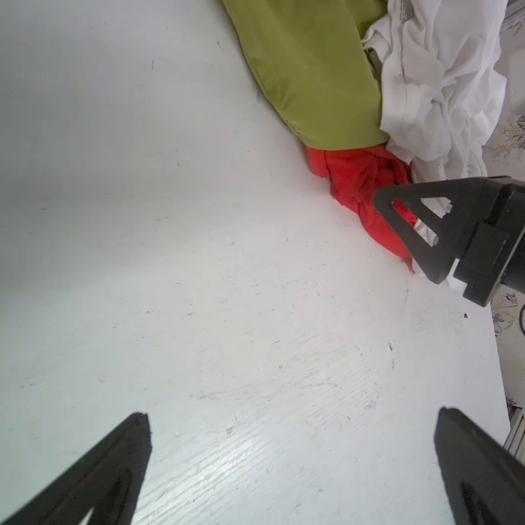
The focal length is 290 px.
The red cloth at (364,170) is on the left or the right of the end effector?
right
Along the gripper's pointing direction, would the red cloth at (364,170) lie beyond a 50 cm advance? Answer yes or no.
no
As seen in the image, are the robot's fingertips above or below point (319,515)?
above
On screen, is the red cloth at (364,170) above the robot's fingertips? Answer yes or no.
yes
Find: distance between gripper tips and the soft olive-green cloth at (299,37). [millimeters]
~243 mm
